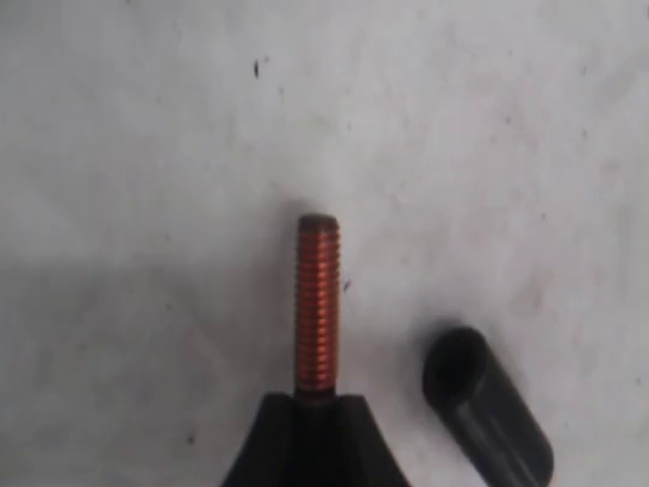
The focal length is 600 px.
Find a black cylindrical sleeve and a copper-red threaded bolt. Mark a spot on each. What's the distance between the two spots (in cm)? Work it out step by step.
Black cylindrical sleeve: at (490, 417), depth ~ 12.9 cm
Copper-red threaded bolt: at (317, 299), depth ~ 11.3 cm
Gap across the image ~ 4.6 cm
Depth gap = 12.9 - 11.3 = 1.6 cm
Distance = sqrt(gap across the image**2 + depth gap**2) = sqrt(4.6**2 + 1.6**2) = 4.9 cm
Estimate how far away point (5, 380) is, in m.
0.131
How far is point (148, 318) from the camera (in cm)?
12.8
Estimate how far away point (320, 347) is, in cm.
11.5
